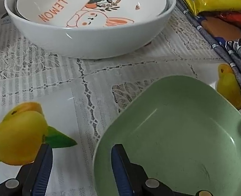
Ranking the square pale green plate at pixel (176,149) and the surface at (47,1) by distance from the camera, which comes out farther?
surface at (47,1)
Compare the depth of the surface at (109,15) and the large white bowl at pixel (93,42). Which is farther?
surface at (109,15)
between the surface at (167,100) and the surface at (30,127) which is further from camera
surface at (167,100)
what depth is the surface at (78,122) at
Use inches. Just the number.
6
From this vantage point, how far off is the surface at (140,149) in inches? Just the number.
6
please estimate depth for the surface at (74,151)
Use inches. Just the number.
6
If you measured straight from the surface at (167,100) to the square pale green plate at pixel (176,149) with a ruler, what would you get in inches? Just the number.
2
